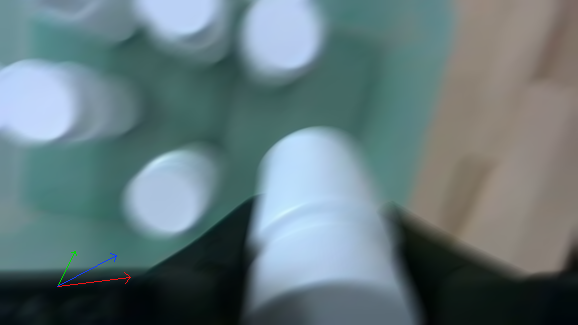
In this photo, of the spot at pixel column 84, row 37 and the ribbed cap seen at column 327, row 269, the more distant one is the spot at pixel column 84, row 37.
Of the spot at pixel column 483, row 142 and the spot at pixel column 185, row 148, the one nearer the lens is the spot at pixel column 185, row 148.
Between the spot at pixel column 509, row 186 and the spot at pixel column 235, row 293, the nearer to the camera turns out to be the spot at pixel column 235, row 293.
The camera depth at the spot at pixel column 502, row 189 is 0.259 m.
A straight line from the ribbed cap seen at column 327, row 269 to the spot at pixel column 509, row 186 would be 0.276 m long.
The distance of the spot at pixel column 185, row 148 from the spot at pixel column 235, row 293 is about 0.148 m.
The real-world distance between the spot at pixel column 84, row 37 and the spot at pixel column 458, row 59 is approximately 0.279 m.
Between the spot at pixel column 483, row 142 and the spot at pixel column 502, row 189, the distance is 0.049 m.
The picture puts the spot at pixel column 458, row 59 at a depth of 0.234 m.
